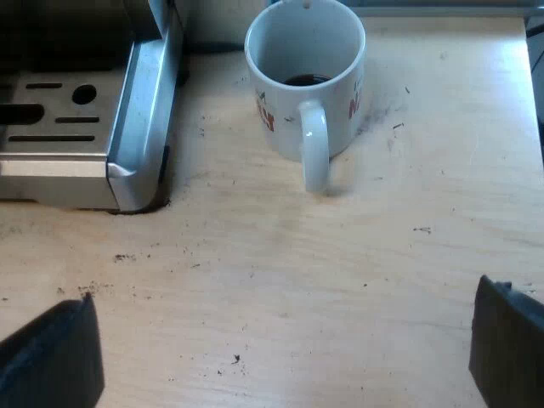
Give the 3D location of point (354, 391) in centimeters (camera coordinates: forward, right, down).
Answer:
(34.7, 5.0, 11.9)

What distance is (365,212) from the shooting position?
40.4 cm

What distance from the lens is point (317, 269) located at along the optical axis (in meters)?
0.387

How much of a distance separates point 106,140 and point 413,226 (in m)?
0.238

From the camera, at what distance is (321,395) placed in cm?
34.8

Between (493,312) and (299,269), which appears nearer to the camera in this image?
(493,312)

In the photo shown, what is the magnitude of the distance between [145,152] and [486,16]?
0.329 m

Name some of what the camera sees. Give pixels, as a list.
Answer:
- mug (307,86)

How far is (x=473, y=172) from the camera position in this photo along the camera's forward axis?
410mm

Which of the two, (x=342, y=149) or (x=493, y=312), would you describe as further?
(x=342, y=149)

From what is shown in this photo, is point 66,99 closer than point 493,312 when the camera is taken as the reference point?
No

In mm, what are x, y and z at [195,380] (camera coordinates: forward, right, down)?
(361, -58, 116)

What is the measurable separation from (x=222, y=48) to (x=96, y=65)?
119 millimetres

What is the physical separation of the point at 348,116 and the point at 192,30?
0.176m

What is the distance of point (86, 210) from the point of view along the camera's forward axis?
0.430 m

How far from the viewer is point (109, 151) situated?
38.2 centimetres

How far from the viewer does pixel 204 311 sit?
38.2cm

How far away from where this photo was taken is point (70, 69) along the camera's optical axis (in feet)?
1.381
